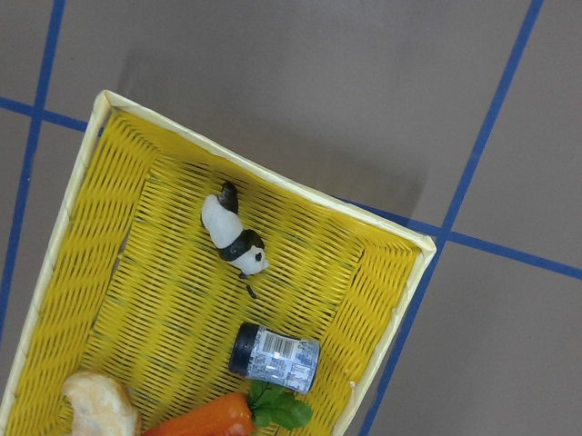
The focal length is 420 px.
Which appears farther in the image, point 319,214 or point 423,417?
point 423,417

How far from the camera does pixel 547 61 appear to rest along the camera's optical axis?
1.237 feet

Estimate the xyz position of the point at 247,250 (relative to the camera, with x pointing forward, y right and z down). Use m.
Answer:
(0.365, -0.038, 0.029)

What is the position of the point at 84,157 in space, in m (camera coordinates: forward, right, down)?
(0.332, -0.164, -0.047)

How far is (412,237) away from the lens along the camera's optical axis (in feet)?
1.079

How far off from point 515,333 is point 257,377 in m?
0.265

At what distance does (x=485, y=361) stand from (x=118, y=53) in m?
0.469

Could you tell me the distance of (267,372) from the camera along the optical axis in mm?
380

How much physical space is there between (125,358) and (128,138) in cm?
22.7

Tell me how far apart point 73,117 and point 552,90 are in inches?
17.38

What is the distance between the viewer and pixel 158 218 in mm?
402

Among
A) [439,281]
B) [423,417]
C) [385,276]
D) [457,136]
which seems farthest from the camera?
[423,417]

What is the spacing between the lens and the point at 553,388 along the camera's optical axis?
0.441m

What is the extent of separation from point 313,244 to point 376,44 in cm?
19.1

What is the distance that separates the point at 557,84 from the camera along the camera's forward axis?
1.249 feet

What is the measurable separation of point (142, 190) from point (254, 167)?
0.438 feet

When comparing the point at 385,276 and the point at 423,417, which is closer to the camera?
the point at 385,276

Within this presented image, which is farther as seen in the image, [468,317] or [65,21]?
[468,317]

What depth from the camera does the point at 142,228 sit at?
40.4cm

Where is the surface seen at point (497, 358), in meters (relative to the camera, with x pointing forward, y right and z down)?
(0.435, 0.214, 0.147)

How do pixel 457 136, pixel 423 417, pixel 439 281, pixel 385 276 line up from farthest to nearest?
pixel 423 417, pixel 439 281, pixel 457 136, pixel 385 276

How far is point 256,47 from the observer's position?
14.79 inches

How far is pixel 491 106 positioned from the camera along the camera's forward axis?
0.386 m
